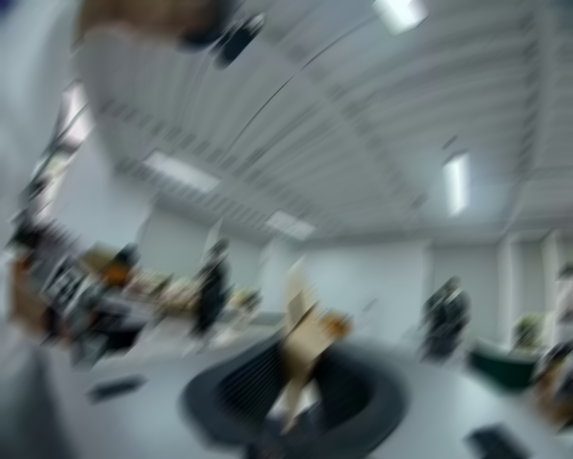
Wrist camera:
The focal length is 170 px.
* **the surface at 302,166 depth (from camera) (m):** 2.4
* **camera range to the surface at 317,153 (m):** 2.1
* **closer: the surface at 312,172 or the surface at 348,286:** surface at 312,172
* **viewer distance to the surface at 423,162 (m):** 1.7
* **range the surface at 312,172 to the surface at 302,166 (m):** 0.2
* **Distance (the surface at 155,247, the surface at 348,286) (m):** 4.8
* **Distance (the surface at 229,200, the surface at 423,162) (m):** 3.9
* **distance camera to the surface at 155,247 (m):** 3.5
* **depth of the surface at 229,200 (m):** 4.1
